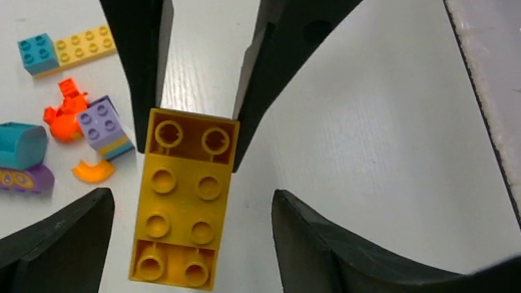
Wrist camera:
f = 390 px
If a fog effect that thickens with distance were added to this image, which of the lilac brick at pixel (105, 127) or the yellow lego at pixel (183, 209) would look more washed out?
the lilac brick
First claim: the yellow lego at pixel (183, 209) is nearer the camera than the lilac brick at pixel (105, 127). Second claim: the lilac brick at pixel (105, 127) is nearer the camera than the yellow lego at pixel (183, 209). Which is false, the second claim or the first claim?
the second claim
